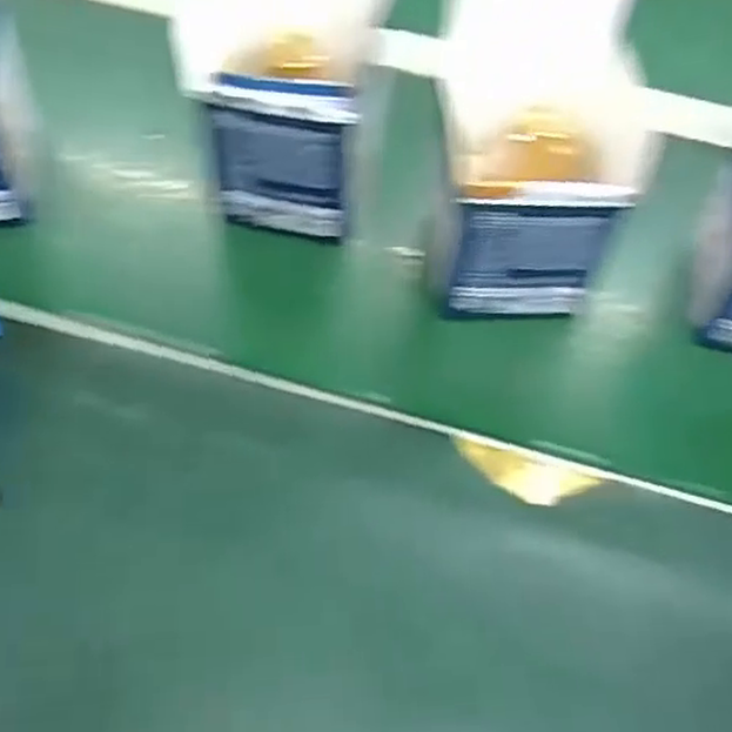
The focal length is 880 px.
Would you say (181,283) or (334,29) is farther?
(181,283)

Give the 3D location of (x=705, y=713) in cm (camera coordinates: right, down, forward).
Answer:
(14.8, 15.1, 38.4)

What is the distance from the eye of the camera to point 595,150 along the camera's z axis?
45.3 centimetres

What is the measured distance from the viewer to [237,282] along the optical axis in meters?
0.56

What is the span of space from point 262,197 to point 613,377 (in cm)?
23.6

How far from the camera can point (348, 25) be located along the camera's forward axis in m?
0.45

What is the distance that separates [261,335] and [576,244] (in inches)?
8.56

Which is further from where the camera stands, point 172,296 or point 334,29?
point 172,296

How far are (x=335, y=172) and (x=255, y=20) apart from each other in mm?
87

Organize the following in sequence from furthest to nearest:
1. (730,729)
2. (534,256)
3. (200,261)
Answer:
1. (200,261)
2. (534,256)
3. (730,729)

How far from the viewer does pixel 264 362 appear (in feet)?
1.88

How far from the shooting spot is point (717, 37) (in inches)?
26.37

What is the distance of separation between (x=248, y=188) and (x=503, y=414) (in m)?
0.21

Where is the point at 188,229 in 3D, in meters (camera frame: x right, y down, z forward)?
(-0.110, -0.085, 0.551)

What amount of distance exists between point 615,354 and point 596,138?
0.14 meters

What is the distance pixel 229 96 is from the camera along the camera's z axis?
0.44m

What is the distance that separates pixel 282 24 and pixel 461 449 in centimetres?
23.6

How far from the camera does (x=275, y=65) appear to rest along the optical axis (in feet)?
1.51

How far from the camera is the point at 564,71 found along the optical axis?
1.470 ft

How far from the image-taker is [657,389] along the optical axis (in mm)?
530

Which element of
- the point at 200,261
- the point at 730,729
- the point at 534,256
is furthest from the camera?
the point at 200,261

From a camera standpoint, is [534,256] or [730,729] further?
[534,256]

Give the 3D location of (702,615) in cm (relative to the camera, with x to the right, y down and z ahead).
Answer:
(15.1, 11.2, 39.6)
